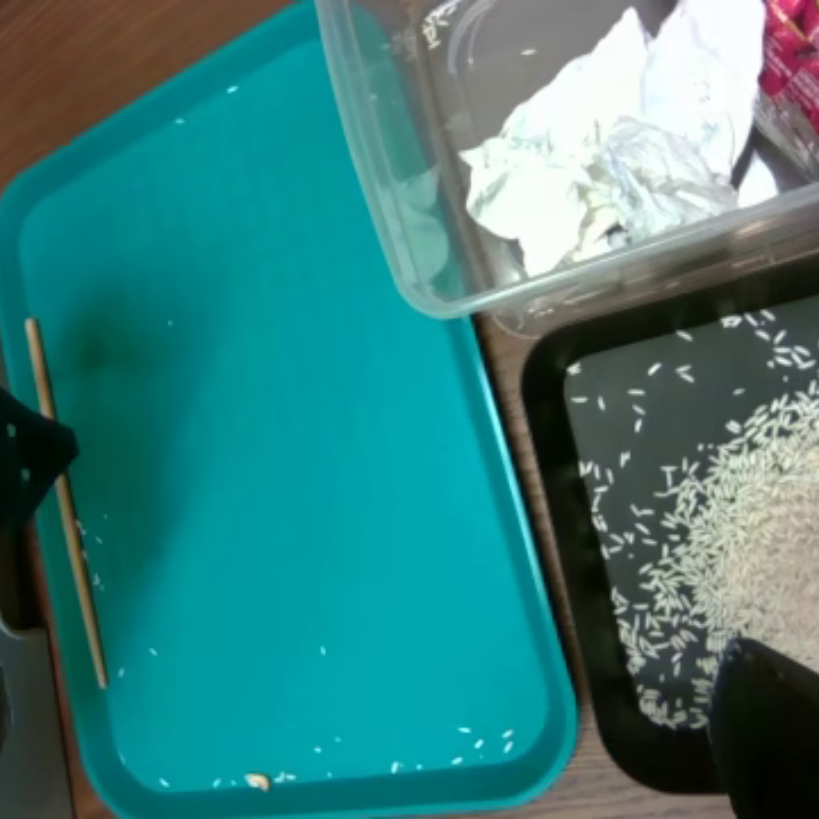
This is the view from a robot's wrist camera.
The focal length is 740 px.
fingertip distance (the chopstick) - 45.0 cm.
